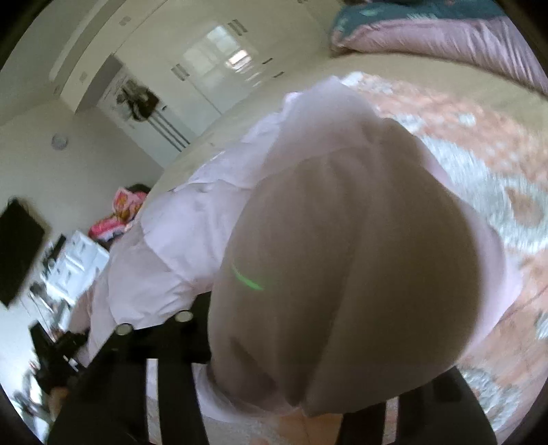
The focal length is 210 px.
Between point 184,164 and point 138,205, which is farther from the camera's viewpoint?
point 138,205

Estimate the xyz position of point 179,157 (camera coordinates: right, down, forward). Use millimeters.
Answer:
(-621, -450, 1262)

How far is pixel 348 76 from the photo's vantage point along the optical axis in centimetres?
38.7

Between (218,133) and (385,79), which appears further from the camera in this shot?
(218,133)

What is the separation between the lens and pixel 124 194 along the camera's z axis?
1888mm

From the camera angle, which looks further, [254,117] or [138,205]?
[138,205]

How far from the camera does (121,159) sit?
7.400ft

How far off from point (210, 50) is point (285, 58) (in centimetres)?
84.1

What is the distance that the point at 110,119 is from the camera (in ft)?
7.37

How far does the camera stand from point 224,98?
6.689 feet

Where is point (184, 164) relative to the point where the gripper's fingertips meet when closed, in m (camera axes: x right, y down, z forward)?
(-0.435, -0.333, 0.811)

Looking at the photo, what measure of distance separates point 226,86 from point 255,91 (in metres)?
1.00

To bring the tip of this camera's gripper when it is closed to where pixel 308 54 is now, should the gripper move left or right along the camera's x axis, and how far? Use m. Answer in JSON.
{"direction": "right", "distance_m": 0.396}

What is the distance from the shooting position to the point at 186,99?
6.468ft

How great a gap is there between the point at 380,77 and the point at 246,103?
3.035 feet

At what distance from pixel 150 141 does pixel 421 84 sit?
3.45 m

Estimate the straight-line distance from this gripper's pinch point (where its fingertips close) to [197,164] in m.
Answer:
0.70

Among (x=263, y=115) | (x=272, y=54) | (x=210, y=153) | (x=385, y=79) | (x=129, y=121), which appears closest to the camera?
(x=385, y=79)

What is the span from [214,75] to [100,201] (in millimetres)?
1886

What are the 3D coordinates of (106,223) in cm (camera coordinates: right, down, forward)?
(-146.4, -1.3, 142.4)

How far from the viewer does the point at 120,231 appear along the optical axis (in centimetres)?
143.9

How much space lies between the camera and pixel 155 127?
254.8 cm

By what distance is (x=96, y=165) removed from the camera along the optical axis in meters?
1.82

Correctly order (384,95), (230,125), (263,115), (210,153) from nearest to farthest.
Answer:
(384,95)
(263,115)
(210,153)
(230,125)

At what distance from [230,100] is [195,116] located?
45.2cm

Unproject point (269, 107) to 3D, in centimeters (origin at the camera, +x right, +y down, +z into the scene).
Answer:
(-1.1, -40.0, 64.0)
